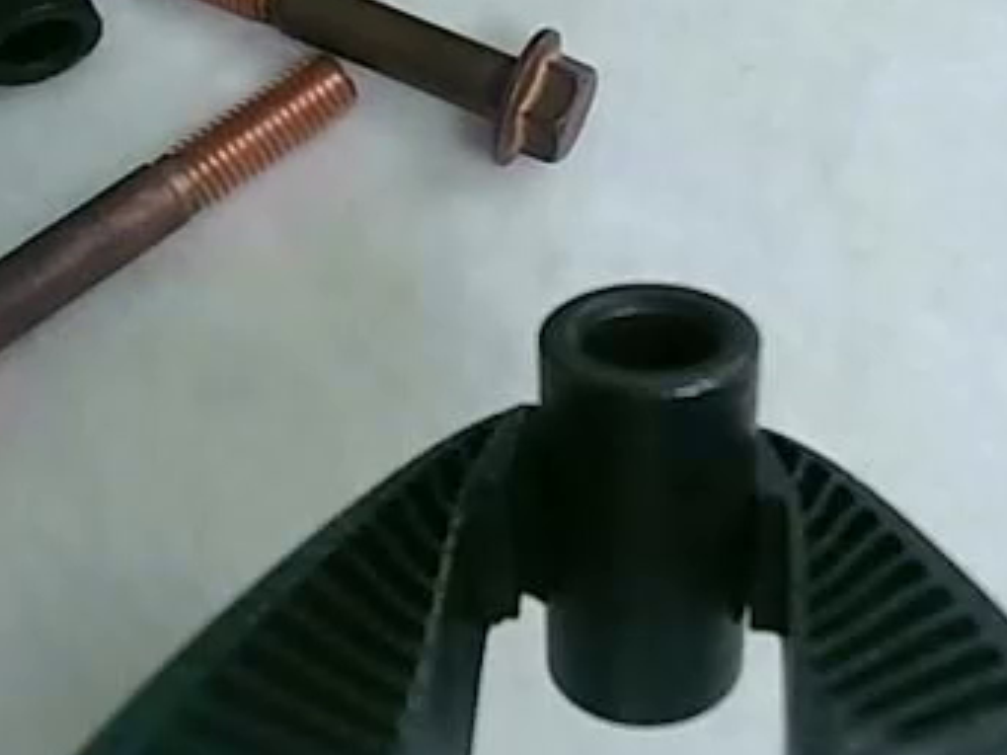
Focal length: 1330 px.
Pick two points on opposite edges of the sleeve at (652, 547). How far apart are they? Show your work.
Physical size: about 4.4 cm
Edge pixels: (644, 723), (664, 286)
Apparent size = sqrt((664 - 644)^2 + (723 - 286)^2) = 437 px
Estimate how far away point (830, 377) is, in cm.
19.6
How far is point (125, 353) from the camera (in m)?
0.181
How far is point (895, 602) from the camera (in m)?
0.106
